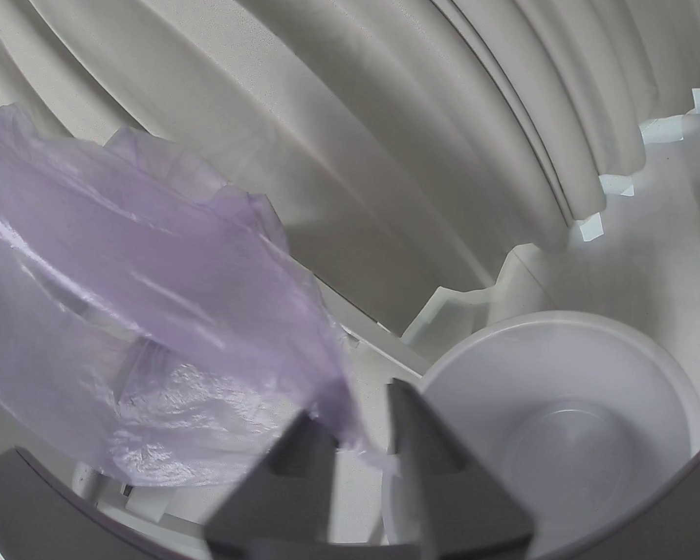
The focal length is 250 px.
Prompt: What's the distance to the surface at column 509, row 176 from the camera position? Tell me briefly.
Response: Its depth is about 12.5 inches.

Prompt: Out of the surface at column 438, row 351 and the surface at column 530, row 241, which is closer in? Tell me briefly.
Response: The surface at column 530, row 241, I think.

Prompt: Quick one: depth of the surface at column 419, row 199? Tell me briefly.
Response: Somewhere near 14.5 inches.

